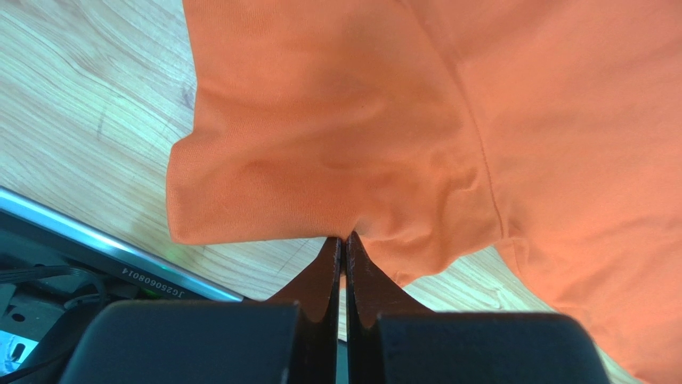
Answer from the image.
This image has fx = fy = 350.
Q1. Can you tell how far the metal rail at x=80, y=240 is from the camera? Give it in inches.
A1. around 7.0 inches

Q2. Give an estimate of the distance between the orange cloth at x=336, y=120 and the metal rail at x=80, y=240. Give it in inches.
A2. around 5.8 inches

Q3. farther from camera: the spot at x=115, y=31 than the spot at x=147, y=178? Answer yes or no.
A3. no

